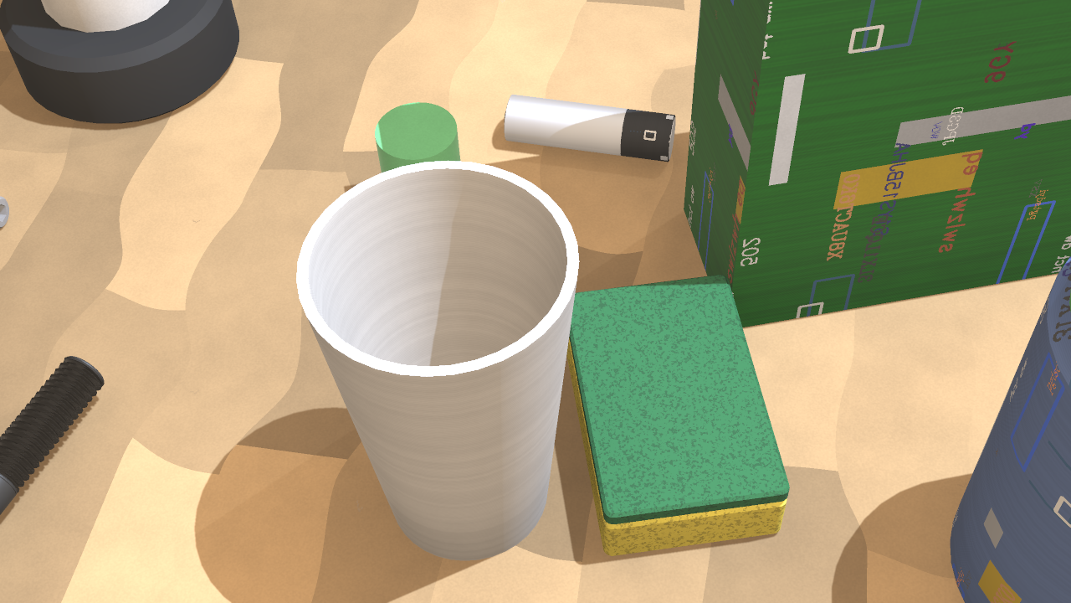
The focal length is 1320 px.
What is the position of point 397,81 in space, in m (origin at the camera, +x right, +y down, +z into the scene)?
(-0.058, -0.092, 0.552)

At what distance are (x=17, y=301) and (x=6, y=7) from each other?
0.131 metres

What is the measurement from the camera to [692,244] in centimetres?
49.1

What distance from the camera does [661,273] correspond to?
1.582 ft

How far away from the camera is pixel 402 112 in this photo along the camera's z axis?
479 mm

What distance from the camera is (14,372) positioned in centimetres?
46.4

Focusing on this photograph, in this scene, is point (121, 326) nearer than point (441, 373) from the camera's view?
No

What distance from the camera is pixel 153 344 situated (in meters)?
0.469

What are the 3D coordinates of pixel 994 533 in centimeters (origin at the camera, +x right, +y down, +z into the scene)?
(12.5, 6.3, 36.2)

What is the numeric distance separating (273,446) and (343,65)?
0.190 meters

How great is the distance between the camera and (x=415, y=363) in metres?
0.410

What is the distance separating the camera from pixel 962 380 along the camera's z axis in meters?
0.448

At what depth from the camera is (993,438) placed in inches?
14.23

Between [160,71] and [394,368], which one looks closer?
[394,368]

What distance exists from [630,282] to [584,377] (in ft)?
0.225

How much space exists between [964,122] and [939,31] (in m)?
0.042

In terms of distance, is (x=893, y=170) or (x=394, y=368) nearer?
(x=394, y=368)
